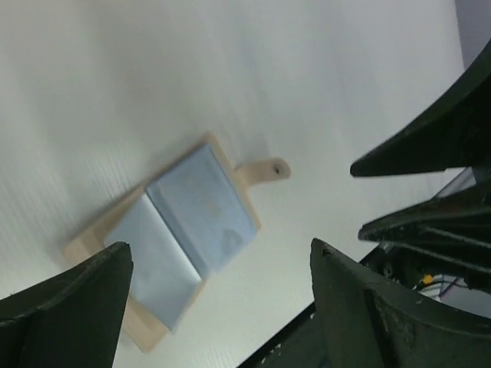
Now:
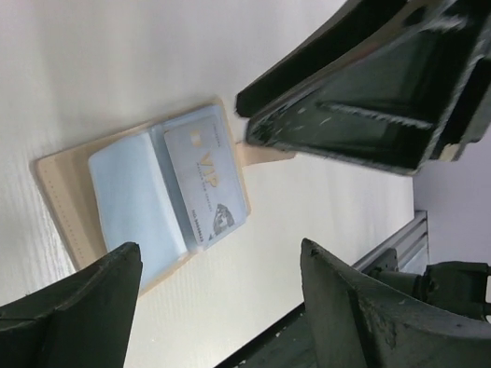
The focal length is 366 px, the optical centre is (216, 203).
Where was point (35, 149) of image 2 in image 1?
[61, 240]
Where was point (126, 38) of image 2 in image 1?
[111, 121]
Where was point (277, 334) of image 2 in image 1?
[311, 316]
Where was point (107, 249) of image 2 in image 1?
[132, 298]
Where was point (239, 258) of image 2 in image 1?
[258, 264]
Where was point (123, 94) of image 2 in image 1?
[120, 169]
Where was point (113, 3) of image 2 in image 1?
[93, 97]
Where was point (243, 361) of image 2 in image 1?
[278, 345]
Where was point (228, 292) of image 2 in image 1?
[252, 294]
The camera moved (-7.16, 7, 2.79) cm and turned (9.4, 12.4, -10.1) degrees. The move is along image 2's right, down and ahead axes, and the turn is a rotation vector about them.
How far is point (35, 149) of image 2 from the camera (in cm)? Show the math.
Same point in image 1: (61, 240)
Lens distortion: small
Without the rotation = (61, 240) rotated by (-9.4, -12.4, 10.1) degrees = (-60, 271)
Parallax in y = 271 - 149 = 122 px
Pixels from centre = 271 - 203 = 68 px
Depth = (focal length * move down - pixels from centre * move ahead) / parallax = (366 * 7 - 68 * 2.79) / 122 = (2562 - 189.72) / 122 = 2372.28 / 122 = 19.4 cm
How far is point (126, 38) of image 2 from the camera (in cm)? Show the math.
Same point in image 1: (111, 121)
Lens distortion: small
Without the rotation = (111, 121) rotated by (-9.4, -12.4, 10.1) degrees = (35, 153)
Parallax in y = 153 - 38 = 115 px
Pixels from centre = 153 - 203 = -50 px
Depth = (focal length * move down - pixels from centre * move ahead) / parallax = (366 * 7 - (-50) * 2.79) / 115 = (2562 - (-139.5)) / 115 = 2701.5 / 115 = 23.5 cm
